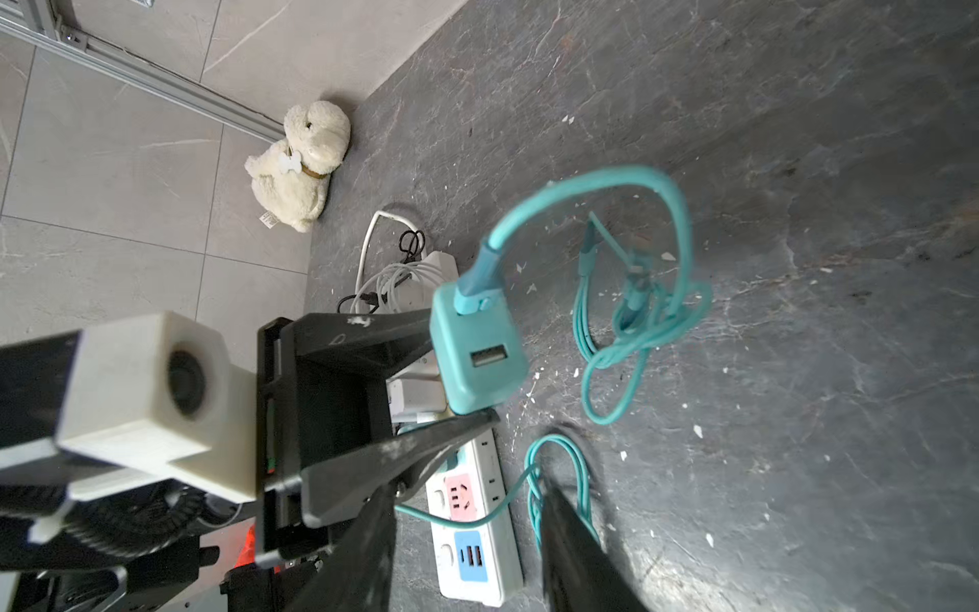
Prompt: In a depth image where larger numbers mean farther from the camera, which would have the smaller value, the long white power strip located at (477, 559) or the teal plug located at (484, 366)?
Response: The teal plug

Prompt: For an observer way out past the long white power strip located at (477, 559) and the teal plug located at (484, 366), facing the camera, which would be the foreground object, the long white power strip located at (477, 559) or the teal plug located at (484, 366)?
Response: The long white power strip

